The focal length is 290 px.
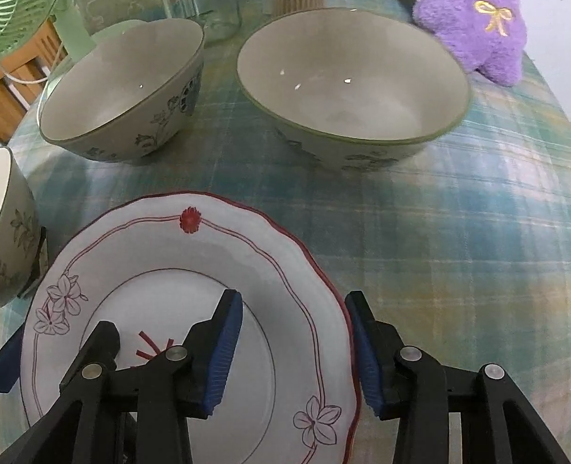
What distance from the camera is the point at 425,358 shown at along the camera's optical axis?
0.232 feet

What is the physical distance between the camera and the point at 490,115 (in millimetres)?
196

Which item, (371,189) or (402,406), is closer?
(402,406)

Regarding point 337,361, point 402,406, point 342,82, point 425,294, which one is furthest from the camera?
point 342,82

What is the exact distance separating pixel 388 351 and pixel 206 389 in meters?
0.053

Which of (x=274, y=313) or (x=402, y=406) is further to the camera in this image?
(x=274, y=313)

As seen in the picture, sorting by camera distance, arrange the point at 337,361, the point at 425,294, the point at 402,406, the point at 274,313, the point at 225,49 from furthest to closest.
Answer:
1. the point at 225,49
2. the point at 425,294
3. the point at 274,313
4. the point at 337,361
5. the point at 402,406

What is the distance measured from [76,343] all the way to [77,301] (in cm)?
2.4

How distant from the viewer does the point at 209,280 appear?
138 millimetres

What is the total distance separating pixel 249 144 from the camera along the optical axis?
0.193 metres

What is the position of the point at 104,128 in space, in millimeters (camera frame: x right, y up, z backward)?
(-94, 52, -121)

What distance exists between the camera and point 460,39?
0.610 feet

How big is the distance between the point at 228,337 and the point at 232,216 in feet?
0.188

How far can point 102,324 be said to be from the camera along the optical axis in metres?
0.123

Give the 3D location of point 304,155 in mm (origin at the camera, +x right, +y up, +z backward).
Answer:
(12, 51, -186)

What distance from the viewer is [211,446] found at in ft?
0.339

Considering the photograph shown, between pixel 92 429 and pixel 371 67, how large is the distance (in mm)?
217

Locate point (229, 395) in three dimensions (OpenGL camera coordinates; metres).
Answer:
(-0.026, -0.074, -0.114)

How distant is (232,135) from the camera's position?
19.7 centimetres

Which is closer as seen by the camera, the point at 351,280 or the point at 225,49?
the point at 351,280

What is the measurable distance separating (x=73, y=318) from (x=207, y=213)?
0.102m

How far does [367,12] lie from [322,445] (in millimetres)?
233

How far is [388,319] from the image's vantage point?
14.2 cm
